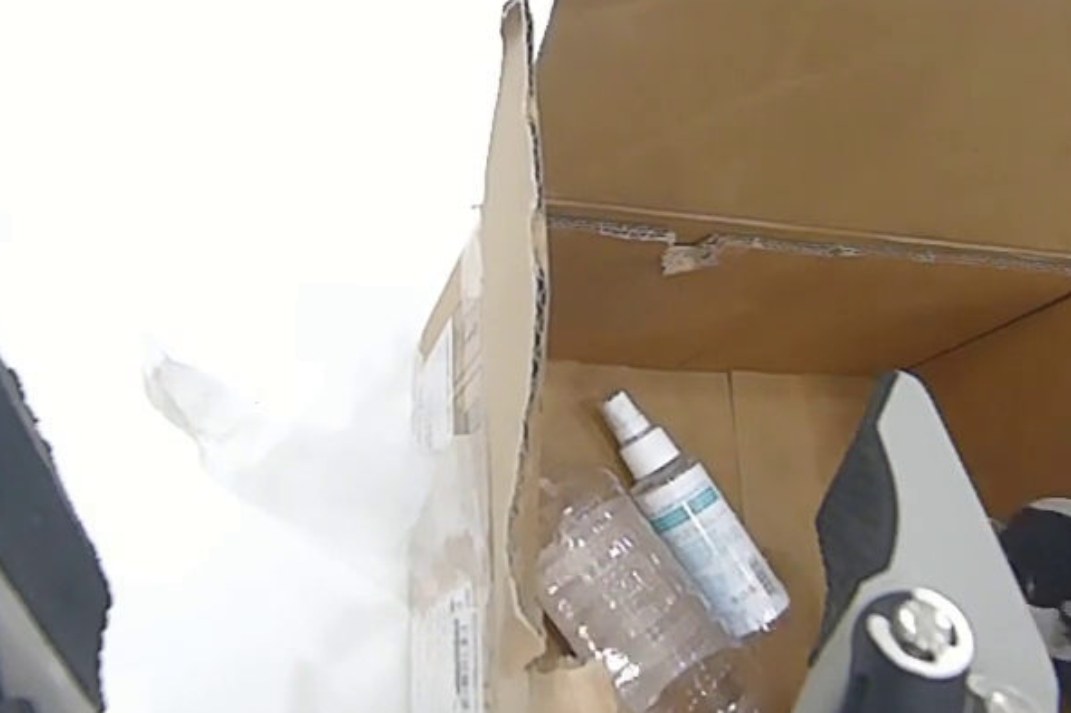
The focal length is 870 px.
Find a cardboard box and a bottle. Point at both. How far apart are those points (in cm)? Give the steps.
Cardboard box: at (782, 167), depth ≈ 33.4 cm
Bottle: at (677, 491), depth ≈ 43.4 cm
Offset across the image ≈ 14.4 cm
Depth offset = 43.4 − 33.4 = 10.0 cm
Distance = √(offset across the image² + depth offset²) = √(14.4² + 10.0²) = 17.5 cm
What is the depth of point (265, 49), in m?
0.512
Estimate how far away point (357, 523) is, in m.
0.433
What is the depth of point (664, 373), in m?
0.495
